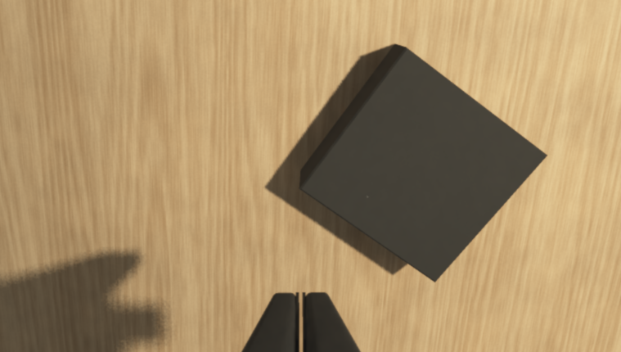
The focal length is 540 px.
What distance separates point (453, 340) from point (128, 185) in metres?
0.191

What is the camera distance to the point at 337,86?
257 millimetres

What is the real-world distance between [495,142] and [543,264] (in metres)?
0.089

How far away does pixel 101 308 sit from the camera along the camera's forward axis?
29.0 centimetres

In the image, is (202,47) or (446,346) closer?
(202,47)

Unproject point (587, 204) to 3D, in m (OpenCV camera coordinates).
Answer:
(0.138, 0.014, 0.273)

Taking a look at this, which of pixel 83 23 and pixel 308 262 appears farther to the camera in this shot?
pixel 308 262

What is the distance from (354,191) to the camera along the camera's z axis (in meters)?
0.237

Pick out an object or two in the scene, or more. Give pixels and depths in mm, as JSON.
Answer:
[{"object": "box", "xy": [418, 164], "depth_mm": 234}]

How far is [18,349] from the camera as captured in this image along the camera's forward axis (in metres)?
0.298

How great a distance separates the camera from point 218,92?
0.846 feet

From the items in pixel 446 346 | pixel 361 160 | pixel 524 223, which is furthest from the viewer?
pixel 446 346

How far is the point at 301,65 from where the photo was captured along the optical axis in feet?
0.835

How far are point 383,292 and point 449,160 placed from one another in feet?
0.293

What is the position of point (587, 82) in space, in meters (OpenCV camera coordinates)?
(0.129, -0.044, 0.256)

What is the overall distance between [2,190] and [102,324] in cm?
8.8

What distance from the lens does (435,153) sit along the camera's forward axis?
23.3 cm

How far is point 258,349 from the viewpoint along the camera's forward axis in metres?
0.110
